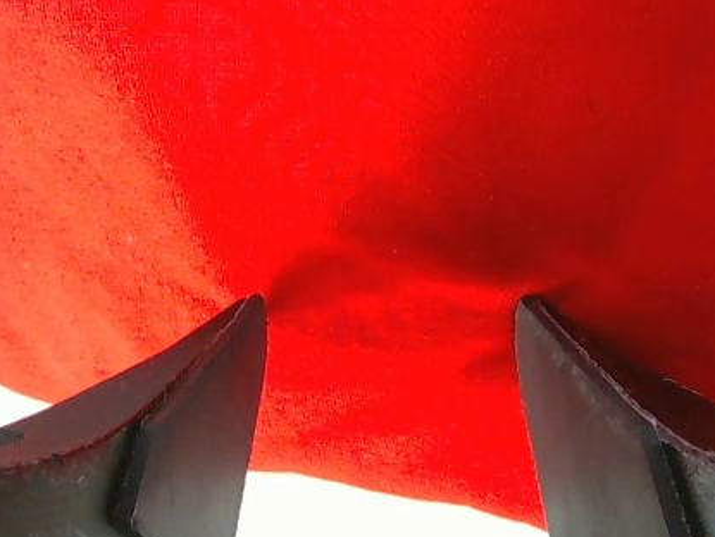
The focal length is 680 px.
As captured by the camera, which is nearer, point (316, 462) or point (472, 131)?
point (472, 131)

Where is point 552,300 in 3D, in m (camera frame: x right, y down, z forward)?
(0.039, 0.006, 0.135)

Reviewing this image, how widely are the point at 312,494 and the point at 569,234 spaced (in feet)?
0.699

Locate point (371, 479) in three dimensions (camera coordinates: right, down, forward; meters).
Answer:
(0.004, 0.060, 0.197)

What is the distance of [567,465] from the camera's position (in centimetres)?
10.5

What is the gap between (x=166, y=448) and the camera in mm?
86

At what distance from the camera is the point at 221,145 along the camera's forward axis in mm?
135

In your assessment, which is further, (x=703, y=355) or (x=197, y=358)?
(x=703, y=355)

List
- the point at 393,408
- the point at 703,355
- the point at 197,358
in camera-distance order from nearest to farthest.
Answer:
the point at 197,358 → the point at 703,355 → the point at 393,408

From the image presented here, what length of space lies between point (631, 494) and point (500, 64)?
67 mm

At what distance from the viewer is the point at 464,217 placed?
0.127m

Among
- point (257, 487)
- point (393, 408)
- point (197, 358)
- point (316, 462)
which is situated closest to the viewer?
point (197, 358)

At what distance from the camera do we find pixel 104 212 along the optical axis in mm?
161

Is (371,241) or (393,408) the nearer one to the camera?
(371,241)

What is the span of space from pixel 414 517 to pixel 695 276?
0.186 m

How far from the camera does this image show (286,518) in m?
0.338

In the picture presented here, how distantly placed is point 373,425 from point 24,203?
0.342 ft

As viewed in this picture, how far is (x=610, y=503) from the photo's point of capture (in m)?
0.085

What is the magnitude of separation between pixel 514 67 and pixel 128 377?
0.076m

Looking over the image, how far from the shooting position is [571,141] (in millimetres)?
113

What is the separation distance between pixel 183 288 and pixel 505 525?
0.502 ft

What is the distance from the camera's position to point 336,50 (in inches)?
4.52

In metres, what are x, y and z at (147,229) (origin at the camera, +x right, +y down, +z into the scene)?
(-0.048, -0.009, 0.159)
